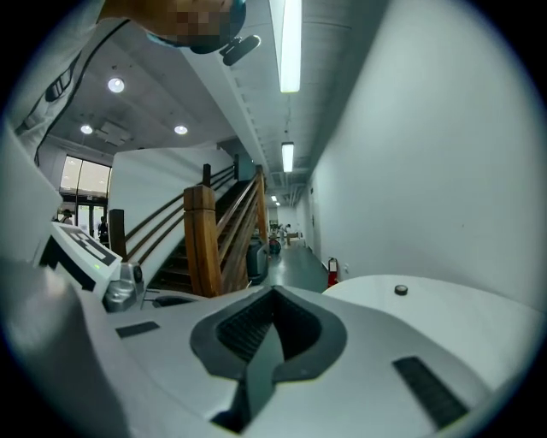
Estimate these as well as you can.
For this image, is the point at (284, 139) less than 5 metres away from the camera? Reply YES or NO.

YES

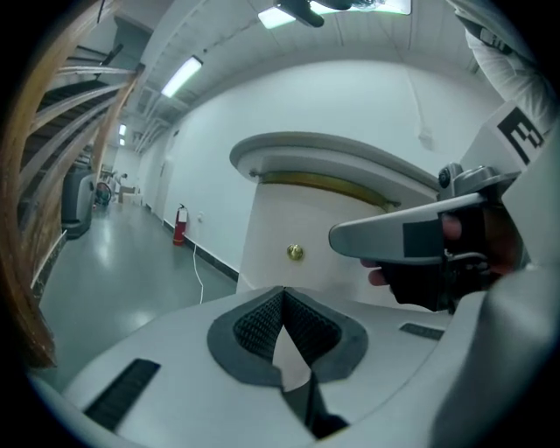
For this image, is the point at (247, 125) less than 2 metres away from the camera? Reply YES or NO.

YES

